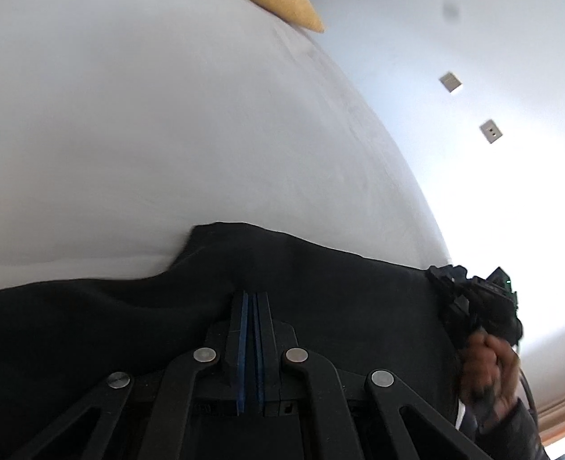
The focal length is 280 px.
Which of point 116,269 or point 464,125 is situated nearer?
point 116,269

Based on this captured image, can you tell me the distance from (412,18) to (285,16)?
1167 mm

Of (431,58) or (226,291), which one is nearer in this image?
(226,291)

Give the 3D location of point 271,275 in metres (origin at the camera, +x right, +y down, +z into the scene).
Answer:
(-0.005, 0.022, 0.136)

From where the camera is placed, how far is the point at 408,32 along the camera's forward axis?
1.210m

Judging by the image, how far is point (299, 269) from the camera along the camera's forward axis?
0.486 feet

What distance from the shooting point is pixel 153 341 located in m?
0.088

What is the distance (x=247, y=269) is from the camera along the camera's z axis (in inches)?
5.04

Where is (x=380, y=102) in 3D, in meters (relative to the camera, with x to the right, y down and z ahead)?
(0.564, -0.698, 1.362)

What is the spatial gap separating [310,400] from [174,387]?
0.034 metres

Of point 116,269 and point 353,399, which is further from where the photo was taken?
point 116,269

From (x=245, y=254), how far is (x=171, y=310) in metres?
0.045

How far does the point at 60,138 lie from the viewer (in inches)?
3.82

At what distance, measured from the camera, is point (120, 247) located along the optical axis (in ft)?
0.334

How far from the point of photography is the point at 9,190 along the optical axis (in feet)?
0.231

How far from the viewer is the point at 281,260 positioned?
5.59 inches

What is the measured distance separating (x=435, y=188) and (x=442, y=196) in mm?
55

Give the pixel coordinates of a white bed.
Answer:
(98, 119)
